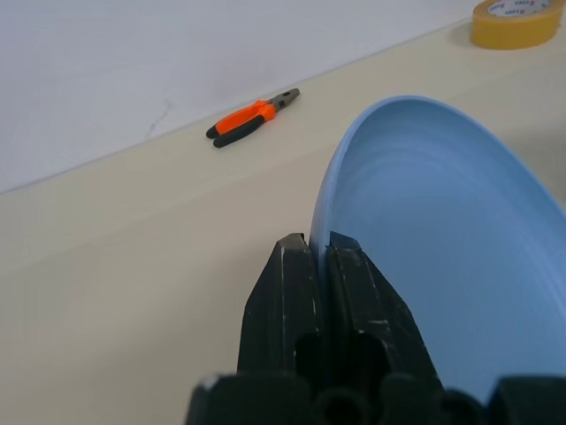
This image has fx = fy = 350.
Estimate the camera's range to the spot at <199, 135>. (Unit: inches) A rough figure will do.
20
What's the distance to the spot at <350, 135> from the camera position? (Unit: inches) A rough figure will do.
5
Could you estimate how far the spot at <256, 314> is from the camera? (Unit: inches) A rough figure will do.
3
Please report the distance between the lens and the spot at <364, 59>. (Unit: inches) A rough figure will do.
22
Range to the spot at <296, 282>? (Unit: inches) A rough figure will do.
3
